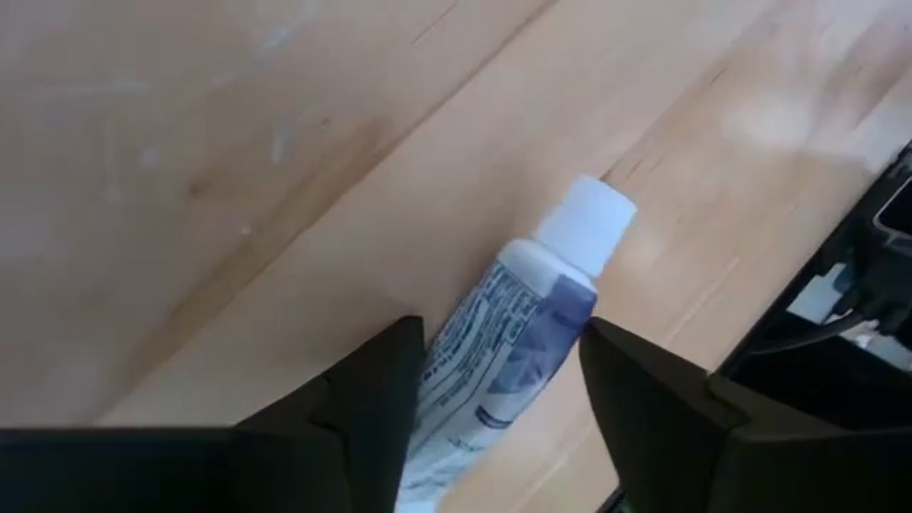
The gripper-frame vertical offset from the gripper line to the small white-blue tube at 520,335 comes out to 0.5 inches up.
